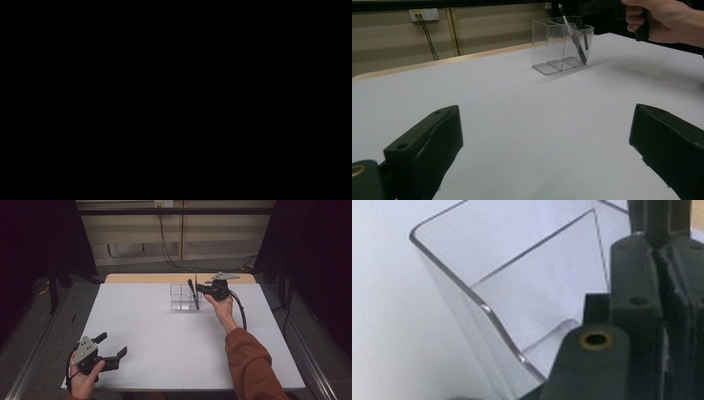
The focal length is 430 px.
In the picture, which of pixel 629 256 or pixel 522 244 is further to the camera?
pixel 522 244

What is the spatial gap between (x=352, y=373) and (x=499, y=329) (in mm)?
166

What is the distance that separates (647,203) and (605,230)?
0.057 metres

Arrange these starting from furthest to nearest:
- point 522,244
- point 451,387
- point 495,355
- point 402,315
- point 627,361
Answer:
1. point 402,315
2. point 451,387
3. point 522,244
4. point 495,355
5. point 627,361

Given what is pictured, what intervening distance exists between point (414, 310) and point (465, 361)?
64mm

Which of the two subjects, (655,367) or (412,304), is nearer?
(655,367)

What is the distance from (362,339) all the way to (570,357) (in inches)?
9.74

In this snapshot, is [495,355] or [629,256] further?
[495,355]

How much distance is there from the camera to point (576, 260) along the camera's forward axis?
172 millimetres

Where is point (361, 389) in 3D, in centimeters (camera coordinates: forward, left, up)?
(26.3, 8.7, -4.7)

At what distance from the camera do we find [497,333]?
13.9 centimetres

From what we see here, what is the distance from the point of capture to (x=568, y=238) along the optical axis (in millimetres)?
163

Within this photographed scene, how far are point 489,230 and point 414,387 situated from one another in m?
0.108

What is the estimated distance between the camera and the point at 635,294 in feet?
0.257

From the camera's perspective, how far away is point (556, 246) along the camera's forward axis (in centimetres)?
16.2

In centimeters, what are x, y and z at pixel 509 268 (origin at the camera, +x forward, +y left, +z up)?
(15.3, 0.6, 1.1)

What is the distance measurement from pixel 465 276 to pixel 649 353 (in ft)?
0.408

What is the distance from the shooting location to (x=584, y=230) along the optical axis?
0.165m

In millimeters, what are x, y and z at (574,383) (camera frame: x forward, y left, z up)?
(62, -7, -12)

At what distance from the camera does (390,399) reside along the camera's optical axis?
0.829ft

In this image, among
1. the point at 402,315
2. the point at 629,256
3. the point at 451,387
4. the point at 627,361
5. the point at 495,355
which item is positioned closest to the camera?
the point at 627,361

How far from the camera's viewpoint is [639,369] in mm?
76

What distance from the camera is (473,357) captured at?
0.257 meters
